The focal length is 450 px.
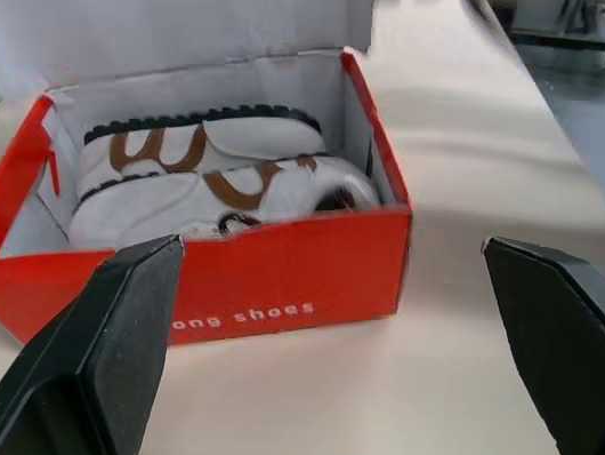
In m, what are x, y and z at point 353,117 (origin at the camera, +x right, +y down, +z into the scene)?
(0.032, -0.070, 0.287)

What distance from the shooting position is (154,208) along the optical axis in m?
0.239

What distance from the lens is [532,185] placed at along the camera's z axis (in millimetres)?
308

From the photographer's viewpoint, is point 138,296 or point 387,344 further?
point 387,344

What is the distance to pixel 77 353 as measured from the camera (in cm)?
6.0

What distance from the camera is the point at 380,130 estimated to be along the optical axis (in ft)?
0.758

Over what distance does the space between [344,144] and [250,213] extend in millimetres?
116

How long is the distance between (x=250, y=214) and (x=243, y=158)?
0.156 feet

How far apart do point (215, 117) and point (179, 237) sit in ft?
0.662

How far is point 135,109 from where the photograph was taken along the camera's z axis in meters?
0.299

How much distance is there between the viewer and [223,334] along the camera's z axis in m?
0.239

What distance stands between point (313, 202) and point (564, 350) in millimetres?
173

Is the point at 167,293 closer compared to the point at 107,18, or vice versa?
the point at 167,293

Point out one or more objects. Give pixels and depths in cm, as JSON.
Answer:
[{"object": "shoebox", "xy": [274, 276], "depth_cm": 20.8}, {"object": "shoes", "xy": [219, 176], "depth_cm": 24.9}]

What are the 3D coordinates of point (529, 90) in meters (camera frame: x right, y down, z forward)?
(0.194, -0.117, 0.387)

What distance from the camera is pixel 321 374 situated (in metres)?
0.223

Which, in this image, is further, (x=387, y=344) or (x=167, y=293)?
(x=387, y=344)

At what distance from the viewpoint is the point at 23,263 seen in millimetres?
189
